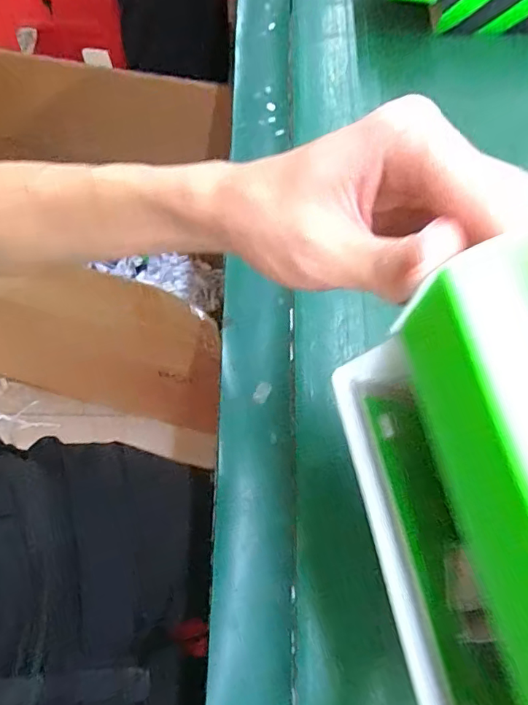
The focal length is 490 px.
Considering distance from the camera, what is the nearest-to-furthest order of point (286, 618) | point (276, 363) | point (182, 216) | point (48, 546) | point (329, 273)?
point (329, 273) < point (182, 216) < point (286, 618) < point (276, 363) < point (48, 546)

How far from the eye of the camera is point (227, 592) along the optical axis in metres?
0.293

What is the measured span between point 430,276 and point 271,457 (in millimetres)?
217

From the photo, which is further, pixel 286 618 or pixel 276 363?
pixel 276 363

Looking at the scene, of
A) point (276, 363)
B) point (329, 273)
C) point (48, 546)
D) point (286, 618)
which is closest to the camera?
point (329, 273)

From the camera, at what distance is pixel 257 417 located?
33.9 centimetres

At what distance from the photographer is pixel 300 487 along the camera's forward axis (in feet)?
1.051

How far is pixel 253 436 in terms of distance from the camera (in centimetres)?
33.4

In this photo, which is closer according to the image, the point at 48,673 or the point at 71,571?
the point at 48,673

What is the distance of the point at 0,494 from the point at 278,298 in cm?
30.0

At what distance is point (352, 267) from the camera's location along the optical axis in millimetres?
164

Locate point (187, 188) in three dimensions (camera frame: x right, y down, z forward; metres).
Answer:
(-0.033, -0.068, 0.212)

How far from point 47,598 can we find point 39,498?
88 mm

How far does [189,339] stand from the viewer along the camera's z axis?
64.0 cm

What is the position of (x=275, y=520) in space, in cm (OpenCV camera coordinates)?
(0.7, 11.0, 31.0)

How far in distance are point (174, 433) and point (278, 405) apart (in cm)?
75.7

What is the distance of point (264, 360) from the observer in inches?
13.99

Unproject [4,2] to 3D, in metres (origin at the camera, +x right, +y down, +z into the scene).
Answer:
(-0.519, -0.688, 0.997)

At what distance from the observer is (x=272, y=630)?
0.290 m

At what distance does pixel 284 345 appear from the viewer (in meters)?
0.365

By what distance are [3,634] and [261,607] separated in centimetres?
22.5

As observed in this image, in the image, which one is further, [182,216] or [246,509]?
[246,509]

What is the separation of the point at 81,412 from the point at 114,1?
862mm
